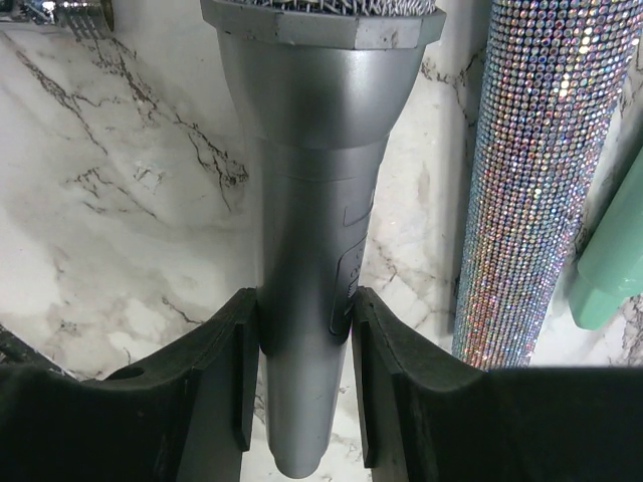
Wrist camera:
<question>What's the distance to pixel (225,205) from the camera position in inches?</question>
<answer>5.9</answer>
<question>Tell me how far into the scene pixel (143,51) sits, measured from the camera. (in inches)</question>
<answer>4.5</answer>
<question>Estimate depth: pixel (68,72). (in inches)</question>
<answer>4.5</answer>
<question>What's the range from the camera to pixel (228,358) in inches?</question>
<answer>3.5</answer>
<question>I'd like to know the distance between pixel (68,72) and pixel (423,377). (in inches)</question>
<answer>5.0</answer>
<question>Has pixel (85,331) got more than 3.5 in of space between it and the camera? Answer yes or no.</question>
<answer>Yes.</answer>
